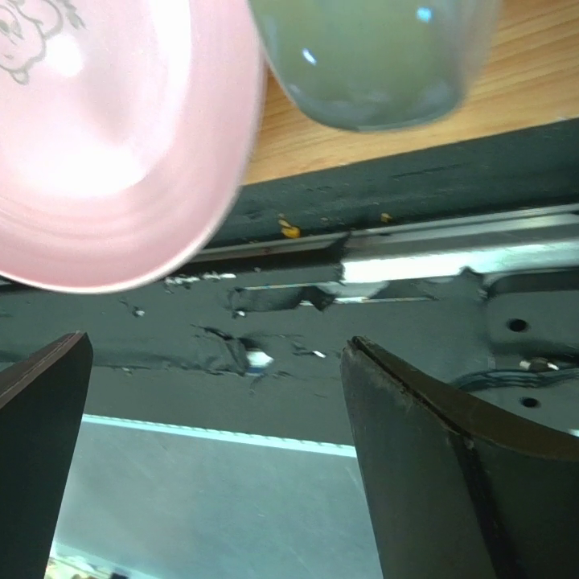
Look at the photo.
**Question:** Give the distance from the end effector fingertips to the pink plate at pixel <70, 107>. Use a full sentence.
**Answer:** The gap from the gripper tips to the pink plate at pixel <70, 107> is around 0.112 meters.

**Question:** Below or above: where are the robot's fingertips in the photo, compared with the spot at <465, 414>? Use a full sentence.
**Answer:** In the photo, the robot's fingertips are above the spot at <465, 414>.

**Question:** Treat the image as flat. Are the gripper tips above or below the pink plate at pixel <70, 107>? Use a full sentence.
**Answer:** The gripper tips appear below the pink plate at pixel <70, 107> in the image.

